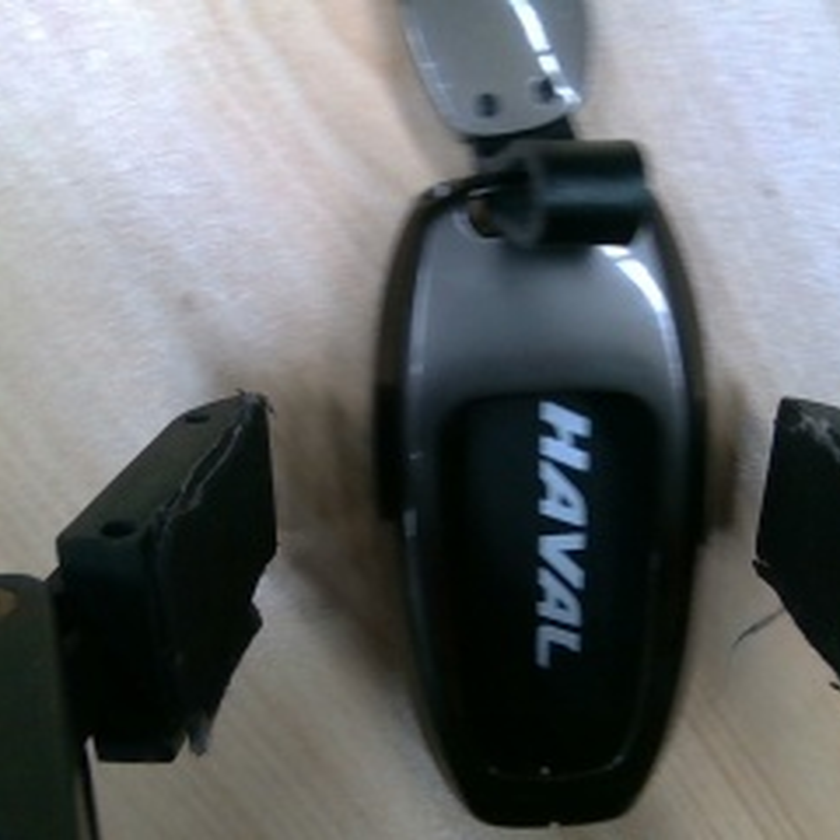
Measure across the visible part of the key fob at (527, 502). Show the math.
Actual span ≈ 3.8 cm
Endpoints: (383, 502), (701, 502)
Span in the image = 701 - 383 = 318 px
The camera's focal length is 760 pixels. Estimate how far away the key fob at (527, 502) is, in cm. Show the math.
Distance from the camera = focal length × actual span / span in the image = 760 × 3.8 / 318 = 9.1 cm
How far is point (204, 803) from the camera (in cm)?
12.7
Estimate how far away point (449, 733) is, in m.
0.100
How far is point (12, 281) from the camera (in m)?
0.104
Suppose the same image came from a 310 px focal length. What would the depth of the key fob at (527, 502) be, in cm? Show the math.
Distance from the camera = focal length × actual span / span in the image = 310 × 3.8 / 318 = 3.7 cm
